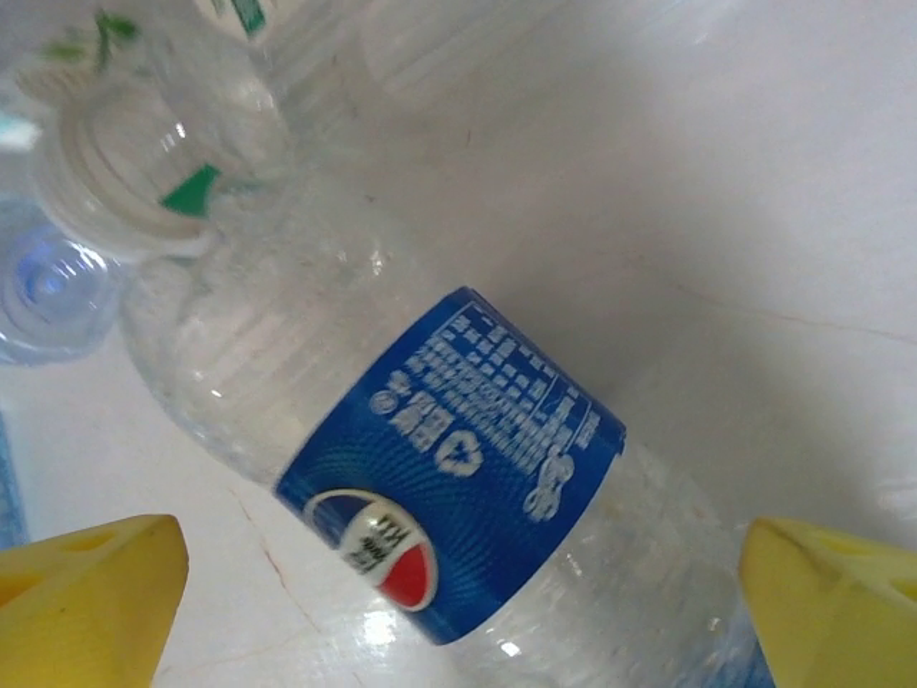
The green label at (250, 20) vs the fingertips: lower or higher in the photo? higher
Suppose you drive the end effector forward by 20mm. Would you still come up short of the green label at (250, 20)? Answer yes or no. yes
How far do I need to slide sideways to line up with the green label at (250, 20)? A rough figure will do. left by 0.03m
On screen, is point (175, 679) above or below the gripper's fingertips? below
